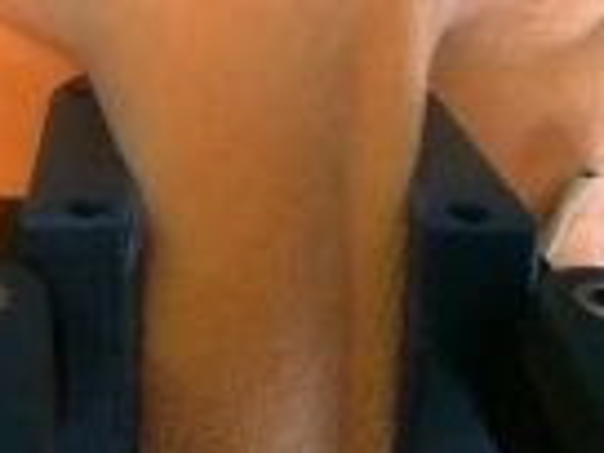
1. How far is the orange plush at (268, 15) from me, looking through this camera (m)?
0.082 m
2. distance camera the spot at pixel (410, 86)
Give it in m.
0.087 m
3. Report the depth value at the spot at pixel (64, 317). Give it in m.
0.078 m
